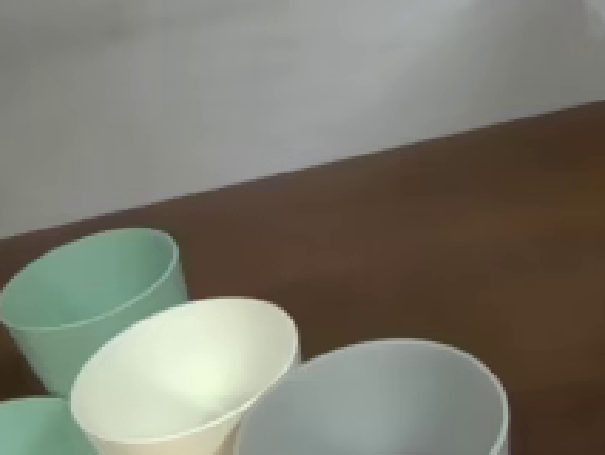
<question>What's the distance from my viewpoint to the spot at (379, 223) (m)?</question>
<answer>0.534 m</answer>
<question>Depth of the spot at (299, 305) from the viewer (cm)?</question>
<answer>47.6 cm</answer>
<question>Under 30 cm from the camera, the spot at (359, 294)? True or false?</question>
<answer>false</answer>
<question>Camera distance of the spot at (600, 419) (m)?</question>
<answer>0.347 m</answer>
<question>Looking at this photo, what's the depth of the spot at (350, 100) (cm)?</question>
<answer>61.3 cm</answer>
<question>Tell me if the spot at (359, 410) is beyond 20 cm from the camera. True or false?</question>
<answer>true</answer>
